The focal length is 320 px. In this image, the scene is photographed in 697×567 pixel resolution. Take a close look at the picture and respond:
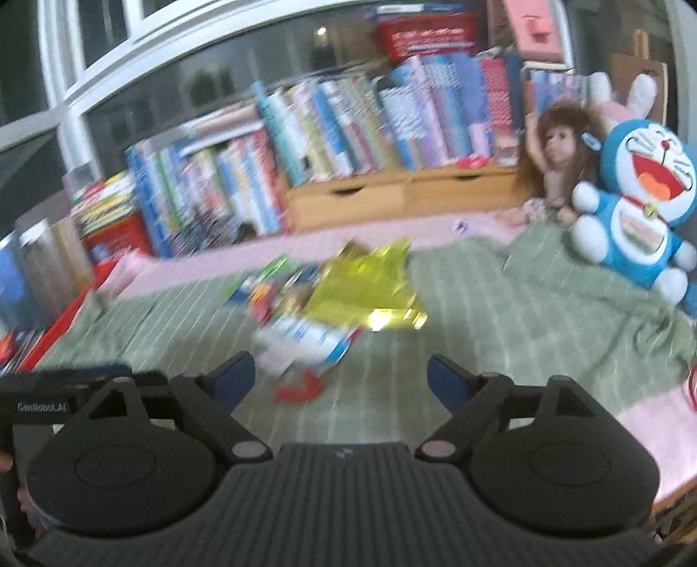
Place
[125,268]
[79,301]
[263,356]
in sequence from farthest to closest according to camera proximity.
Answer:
[125,268] > [79,301] > [263,356]

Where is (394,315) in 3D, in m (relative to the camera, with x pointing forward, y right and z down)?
(0.345, 0.052, 0.038)

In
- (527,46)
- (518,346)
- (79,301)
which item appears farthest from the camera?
(79,301)

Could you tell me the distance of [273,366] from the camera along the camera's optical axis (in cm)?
35.6

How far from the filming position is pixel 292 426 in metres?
0.283

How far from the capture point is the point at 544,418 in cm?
6.1

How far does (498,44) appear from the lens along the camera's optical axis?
0.517 m

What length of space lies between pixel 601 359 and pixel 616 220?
0.189 m

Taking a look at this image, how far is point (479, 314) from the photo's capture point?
1.194 ft

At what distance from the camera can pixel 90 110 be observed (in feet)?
2.324

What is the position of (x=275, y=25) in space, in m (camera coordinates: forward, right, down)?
(0.665, -0.188, -0.686)

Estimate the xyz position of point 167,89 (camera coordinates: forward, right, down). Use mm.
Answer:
(758, -542, -578)

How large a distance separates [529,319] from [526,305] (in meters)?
0.027

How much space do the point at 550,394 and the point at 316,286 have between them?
0.327 m

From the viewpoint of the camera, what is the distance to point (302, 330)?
0.399m

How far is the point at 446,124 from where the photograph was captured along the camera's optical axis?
1.870ft

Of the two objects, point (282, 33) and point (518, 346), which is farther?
point (282, 33)

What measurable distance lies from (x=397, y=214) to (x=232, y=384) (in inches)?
22.82

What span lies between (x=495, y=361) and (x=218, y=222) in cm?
63.5

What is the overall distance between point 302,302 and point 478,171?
430 mm

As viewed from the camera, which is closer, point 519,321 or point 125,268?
point 519,321

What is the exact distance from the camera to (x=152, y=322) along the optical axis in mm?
483

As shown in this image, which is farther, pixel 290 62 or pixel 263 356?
pixel 290 62
